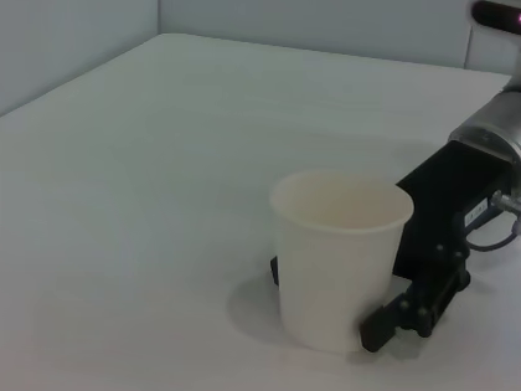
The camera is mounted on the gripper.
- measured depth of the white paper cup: 39.2 centimetres.
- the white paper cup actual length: 9.7 centimetres.
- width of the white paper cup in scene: 6.2 centimetres.
